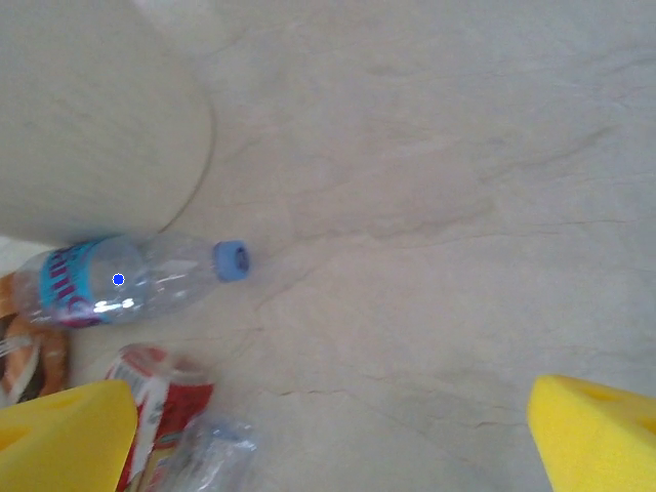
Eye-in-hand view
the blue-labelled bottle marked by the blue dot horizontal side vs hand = left
